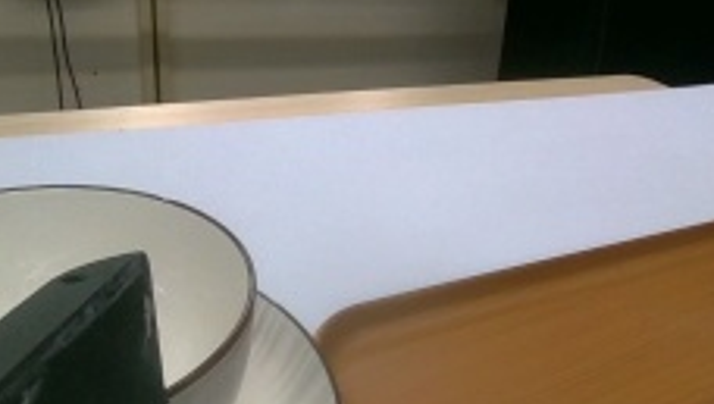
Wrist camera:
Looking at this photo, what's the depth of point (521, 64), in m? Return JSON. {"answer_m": 1.506}
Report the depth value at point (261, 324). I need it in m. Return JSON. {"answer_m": 0.243}
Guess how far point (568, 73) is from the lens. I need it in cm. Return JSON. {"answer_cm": 153.0}
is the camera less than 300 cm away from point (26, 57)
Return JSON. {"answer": true}
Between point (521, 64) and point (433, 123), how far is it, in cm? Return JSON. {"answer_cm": 106.8}
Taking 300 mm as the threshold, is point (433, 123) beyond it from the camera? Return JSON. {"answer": true}
